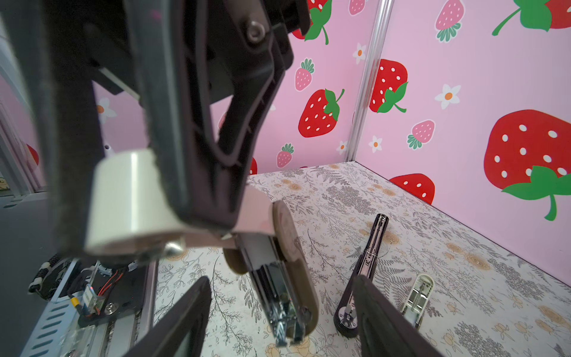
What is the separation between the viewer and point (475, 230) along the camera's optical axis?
0.538m

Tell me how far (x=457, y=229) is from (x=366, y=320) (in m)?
0.598

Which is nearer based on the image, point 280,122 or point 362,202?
point 362,202

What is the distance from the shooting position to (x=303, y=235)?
0.443 m

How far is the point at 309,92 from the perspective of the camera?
2.331 ft

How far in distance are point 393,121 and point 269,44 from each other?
778mm

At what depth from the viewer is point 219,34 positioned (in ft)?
0.219

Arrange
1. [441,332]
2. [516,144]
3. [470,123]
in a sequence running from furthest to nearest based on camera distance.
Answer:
[470,123] > [516,144] > [441,332]

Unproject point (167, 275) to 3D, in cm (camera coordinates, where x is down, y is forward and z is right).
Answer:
(16.0, 33.7, -19.4)

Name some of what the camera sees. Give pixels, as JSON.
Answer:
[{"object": "stapler", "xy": [129, 198]}]

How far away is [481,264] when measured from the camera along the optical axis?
0.413 metres

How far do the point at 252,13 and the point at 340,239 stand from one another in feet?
1.451

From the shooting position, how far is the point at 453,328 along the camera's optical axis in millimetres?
301

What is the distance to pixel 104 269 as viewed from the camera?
12.35 inches

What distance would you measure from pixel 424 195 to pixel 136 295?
2.533ft

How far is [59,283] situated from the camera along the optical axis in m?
0.299

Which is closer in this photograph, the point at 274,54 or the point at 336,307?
the point at 274,54

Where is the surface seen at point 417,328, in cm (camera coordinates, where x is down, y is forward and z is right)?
(20.3, 28.0, 19.0)
